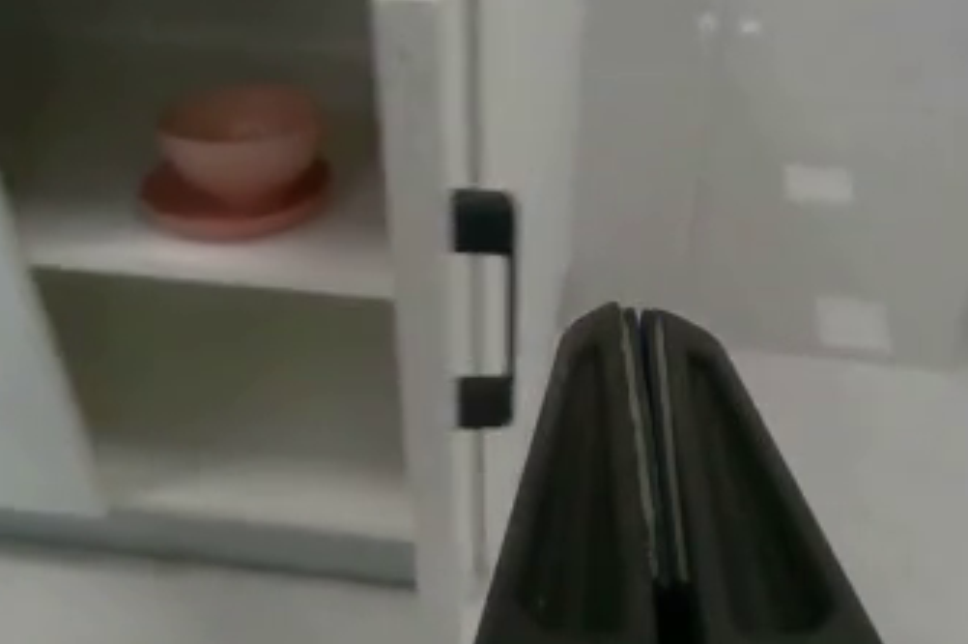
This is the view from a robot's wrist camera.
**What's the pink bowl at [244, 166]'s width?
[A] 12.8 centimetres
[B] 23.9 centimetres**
[A]

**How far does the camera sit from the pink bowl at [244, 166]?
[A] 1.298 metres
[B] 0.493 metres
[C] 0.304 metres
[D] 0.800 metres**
[D]

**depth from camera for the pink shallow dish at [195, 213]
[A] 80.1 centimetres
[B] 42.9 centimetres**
[A]

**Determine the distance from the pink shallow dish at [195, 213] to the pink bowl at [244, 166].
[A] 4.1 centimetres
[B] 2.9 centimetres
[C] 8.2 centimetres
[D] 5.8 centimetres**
[D]

